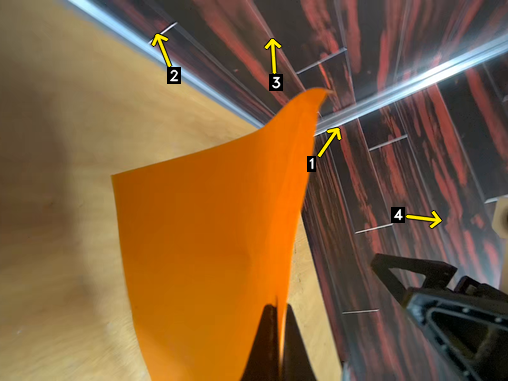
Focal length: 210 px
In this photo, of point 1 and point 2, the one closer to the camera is point 2.
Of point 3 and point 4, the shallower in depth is point 3.
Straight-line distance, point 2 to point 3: one hundred eighty-nine millimetres.
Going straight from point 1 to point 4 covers three hundred ninety millimetres.
